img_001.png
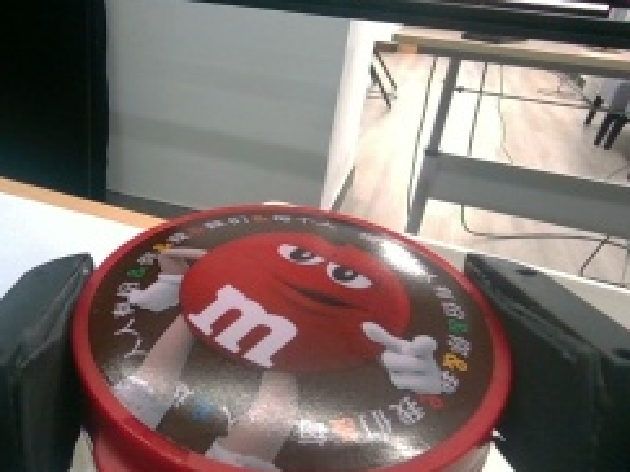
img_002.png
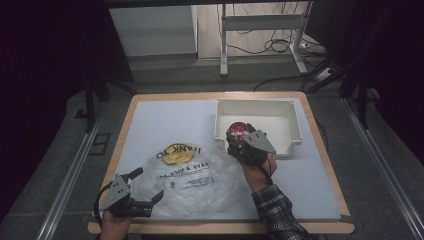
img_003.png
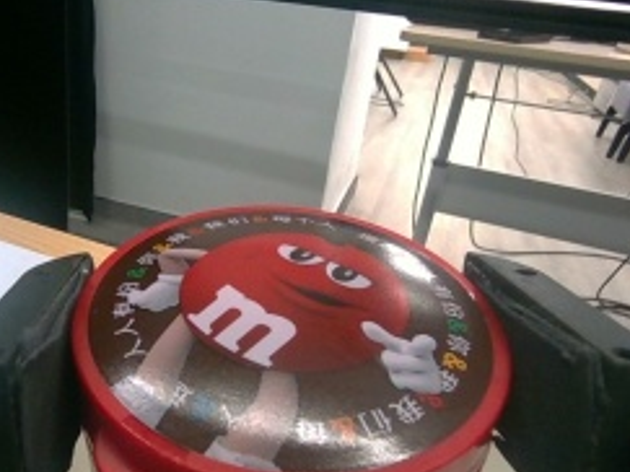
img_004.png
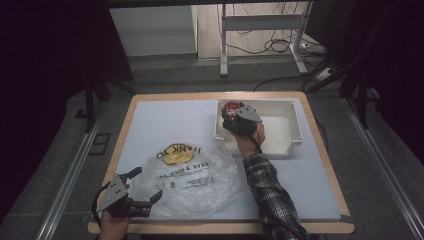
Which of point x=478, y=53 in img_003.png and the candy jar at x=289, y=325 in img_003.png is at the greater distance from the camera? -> Point x=478, y=53 in img_003.png.
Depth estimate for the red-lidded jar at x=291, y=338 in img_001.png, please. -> 0.07 meters.
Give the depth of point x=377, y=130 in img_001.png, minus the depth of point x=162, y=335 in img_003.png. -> 3.31 meters.
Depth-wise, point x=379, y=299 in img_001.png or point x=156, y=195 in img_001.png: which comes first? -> Point x=379, y=299 in img_001.png.
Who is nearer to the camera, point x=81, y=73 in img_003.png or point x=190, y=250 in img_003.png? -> Point x=190, y=250 in img_003.png.
